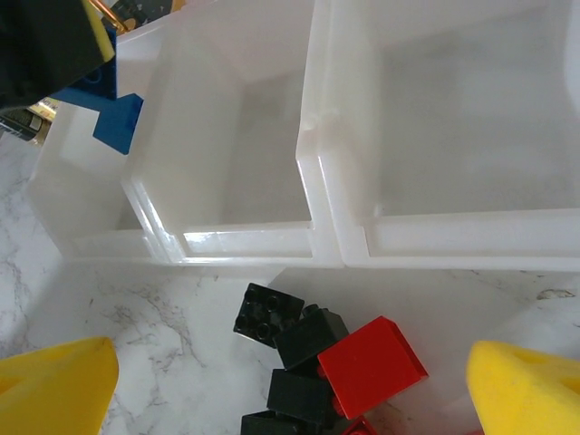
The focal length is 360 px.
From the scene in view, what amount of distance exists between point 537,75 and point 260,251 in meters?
0.192

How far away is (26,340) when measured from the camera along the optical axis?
33.3 cm

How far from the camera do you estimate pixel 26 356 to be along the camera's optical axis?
7.9cm

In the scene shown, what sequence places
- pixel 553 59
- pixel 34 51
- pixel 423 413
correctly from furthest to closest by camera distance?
pixel 553 59 → pixel 423 413 → pixel 34 51

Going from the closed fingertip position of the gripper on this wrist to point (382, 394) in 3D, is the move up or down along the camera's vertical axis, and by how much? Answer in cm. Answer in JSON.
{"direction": "down", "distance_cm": 4.1}

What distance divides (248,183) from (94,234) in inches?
4.97

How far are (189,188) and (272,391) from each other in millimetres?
137

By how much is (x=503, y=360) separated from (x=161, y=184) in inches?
7.83

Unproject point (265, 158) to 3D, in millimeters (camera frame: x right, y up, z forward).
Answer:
(-18, 48, 275)

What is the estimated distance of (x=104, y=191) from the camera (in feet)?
1.026

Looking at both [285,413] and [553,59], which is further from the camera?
[553,59]

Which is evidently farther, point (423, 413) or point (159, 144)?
point (159, 144)

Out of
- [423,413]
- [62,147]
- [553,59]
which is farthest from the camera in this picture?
[62,147]

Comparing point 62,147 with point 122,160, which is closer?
point 62,147

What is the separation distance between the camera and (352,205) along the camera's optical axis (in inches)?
6.67

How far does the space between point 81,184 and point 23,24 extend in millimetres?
168

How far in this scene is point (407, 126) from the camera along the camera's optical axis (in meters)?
0.232

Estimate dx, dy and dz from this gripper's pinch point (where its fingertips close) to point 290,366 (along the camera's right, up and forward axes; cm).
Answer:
(0.0, -3.8, 8.7)

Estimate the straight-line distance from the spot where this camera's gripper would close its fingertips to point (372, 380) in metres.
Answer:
0.086

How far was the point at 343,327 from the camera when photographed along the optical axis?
0.641ft

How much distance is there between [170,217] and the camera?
0.751ft

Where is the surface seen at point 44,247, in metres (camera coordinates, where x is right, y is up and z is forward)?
(-0.259, -0.029, 0.374)

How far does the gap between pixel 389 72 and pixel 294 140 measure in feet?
0.272

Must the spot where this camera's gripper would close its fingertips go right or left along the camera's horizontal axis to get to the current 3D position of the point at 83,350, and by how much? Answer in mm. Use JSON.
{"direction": "left", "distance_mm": 48}

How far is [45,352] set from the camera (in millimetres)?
81

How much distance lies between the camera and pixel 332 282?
21.9cm

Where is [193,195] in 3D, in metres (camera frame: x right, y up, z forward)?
(-0.065, 0.017, 0.242)
